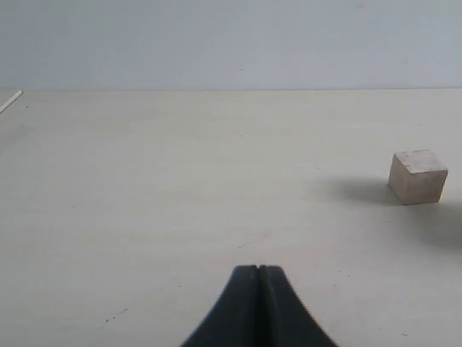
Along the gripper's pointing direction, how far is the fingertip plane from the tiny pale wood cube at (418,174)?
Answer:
Around 28.5 cm forward.
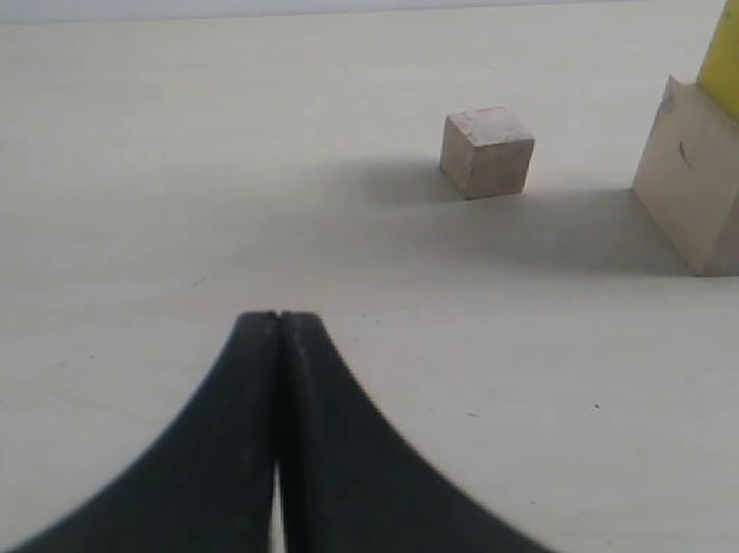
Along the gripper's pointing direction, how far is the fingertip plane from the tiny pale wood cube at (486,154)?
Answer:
Around 29.6 cm forward.
